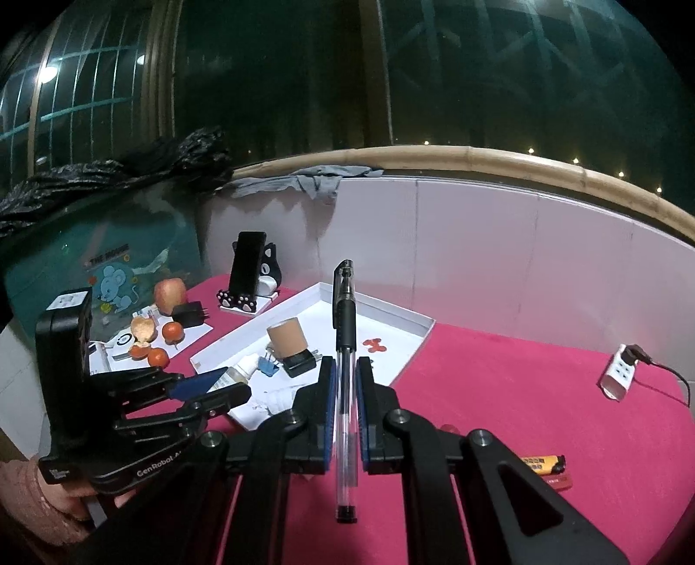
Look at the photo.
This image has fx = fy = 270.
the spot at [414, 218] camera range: 41.6 cm
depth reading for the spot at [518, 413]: 27.0 cm
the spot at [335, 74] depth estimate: 45.7 cm
